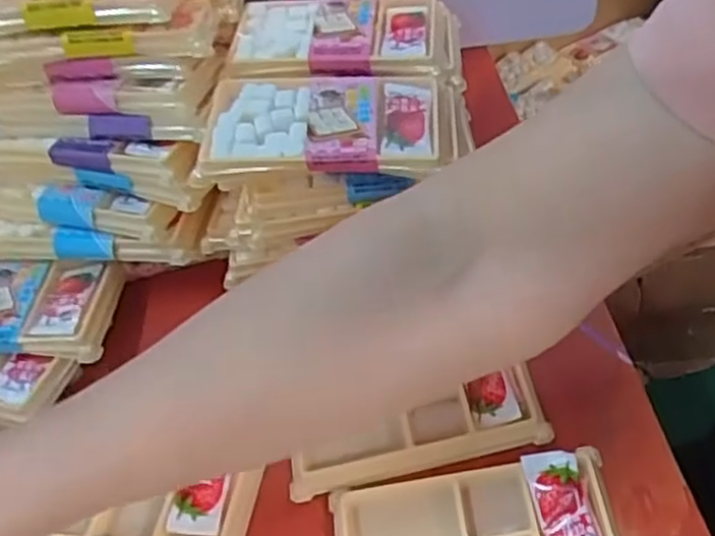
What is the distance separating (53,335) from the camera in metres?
0.436

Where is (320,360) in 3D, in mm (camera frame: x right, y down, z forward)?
(-13, 36, 288)

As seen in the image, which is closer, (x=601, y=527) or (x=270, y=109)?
(x=601, y=527)

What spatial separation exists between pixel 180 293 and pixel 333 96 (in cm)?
17.3

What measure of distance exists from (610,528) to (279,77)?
304 mm

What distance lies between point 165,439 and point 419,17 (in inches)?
11.80

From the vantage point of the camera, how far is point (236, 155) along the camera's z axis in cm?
39.2

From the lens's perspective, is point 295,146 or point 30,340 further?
point 30,340

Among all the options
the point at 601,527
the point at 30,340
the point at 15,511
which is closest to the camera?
the point at 15,511

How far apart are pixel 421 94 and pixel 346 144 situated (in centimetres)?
6.4

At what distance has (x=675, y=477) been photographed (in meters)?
0.354

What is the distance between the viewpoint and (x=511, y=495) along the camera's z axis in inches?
14.30

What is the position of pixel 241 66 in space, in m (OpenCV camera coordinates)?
(-0.069, -0.123, 0.449)

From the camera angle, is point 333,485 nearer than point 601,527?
No

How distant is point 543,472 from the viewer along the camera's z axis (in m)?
0.360

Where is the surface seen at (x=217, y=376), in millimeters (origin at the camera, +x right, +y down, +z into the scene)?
(-52, 41, 286)

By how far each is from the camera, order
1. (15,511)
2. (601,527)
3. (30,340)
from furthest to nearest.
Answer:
1. (30,340)
2. (601,527)
3. (15,511)

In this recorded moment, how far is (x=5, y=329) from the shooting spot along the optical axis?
1.426 feet

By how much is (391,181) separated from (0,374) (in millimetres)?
245

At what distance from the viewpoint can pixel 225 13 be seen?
1.591ft

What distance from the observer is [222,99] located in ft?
1.382

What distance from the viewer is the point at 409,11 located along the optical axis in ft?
1.531

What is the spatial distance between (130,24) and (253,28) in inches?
3.20
